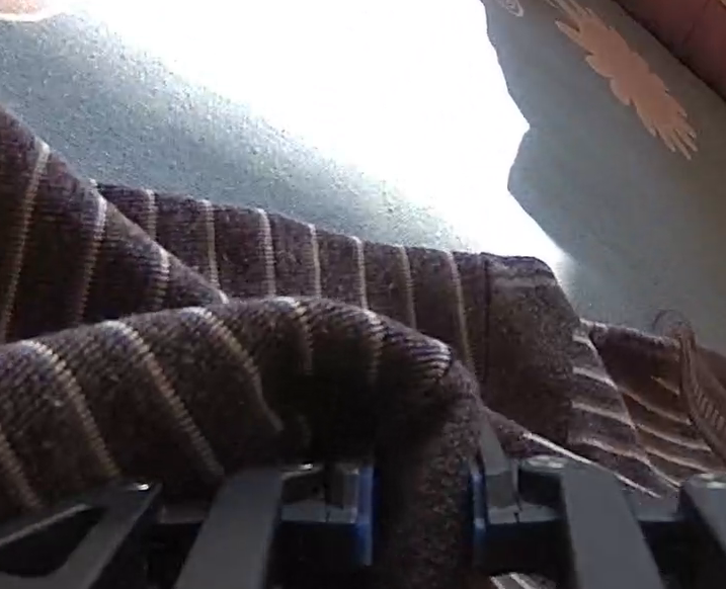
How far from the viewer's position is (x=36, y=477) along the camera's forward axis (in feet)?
0.313

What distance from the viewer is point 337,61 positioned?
0.912 feet

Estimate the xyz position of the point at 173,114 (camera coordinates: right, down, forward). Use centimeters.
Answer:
(-5.5, -5.1, 21.0)

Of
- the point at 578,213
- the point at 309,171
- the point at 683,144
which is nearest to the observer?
the point at 309,171

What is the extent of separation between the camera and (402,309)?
0.653 feet

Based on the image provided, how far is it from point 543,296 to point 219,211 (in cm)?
10.0

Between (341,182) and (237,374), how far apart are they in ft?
0.430

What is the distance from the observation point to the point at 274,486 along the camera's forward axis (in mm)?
98

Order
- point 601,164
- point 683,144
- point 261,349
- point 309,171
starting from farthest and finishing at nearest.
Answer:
point 683,144, point 601,164, point 309,171, point 261,349

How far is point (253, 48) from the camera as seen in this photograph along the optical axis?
0.823 feet

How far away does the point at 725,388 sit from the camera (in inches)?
11.94

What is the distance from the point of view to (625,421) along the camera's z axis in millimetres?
213

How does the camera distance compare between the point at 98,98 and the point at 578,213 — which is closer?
the point at 98,98

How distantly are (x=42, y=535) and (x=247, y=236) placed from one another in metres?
0.104

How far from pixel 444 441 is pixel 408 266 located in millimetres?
92

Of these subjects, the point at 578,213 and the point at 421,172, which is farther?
the point at 578,213

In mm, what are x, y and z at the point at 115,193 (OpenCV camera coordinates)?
(-57, -22, 165)

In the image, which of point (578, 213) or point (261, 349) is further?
point (578, 213)

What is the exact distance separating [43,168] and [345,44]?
0.177m

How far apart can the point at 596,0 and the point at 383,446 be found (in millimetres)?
569

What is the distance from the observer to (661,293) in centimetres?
32.8

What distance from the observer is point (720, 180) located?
50.0 centimetres

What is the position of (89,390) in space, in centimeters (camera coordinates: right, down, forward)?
(-3.9, 1.4, 10.2)
